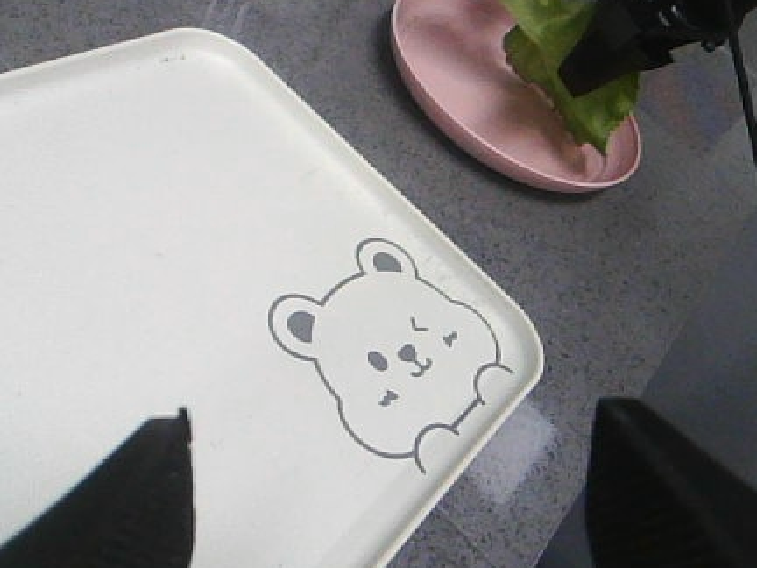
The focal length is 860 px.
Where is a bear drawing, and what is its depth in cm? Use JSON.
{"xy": [400, 353], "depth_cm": 40.7}
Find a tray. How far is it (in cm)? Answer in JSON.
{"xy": [109, 239], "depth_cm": 37.5}
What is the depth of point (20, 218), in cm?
36.1
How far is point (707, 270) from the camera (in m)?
0.58
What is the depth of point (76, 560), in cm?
8.1
